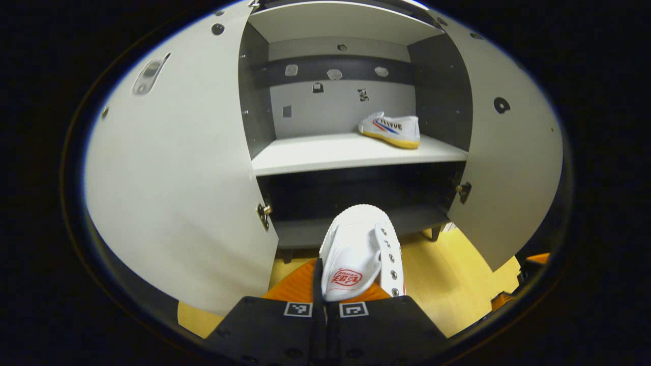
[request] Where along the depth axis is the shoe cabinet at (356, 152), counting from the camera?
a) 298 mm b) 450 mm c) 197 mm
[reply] a
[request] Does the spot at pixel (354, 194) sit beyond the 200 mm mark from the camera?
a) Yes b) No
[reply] a
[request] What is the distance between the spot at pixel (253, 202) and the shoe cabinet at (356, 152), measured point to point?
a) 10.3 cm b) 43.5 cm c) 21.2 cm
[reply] c
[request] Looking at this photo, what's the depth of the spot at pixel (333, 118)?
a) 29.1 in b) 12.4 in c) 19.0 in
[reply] c
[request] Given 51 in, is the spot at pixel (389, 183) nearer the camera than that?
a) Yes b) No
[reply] a
